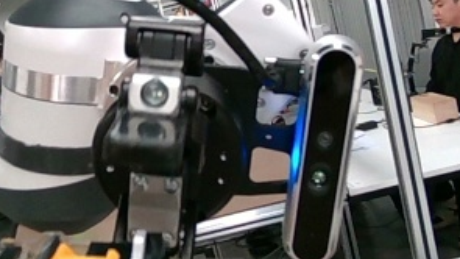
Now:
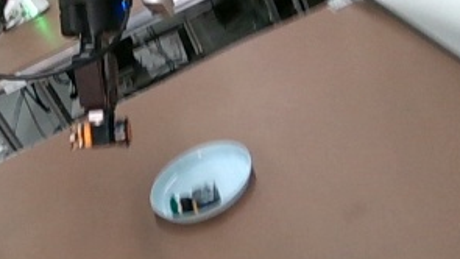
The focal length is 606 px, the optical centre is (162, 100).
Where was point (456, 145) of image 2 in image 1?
out of view
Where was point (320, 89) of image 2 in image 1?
out of view
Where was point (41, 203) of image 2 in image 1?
out of view
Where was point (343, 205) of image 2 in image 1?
out of view
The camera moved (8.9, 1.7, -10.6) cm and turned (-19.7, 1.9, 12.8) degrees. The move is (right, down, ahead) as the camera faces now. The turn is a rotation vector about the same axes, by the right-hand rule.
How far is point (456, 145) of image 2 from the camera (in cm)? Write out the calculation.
In image 1: out of view, so can't triangulate
Estimated depth: about 83.2 cm
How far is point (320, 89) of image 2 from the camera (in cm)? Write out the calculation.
In image 1: out of view, so can't triangulate
Estimated depth: about 111.8 cm
